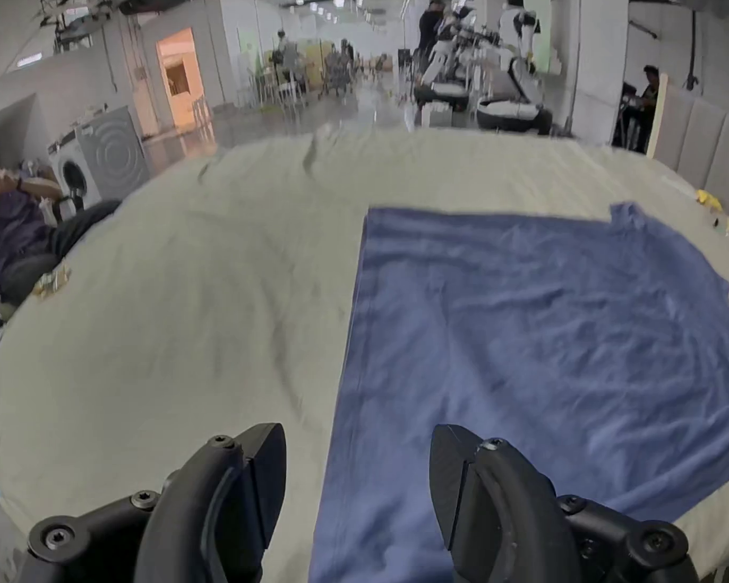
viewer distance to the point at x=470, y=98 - 3213 mm
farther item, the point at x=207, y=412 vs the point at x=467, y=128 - the point at x=467, y=128
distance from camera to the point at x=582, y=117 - 2297 mm
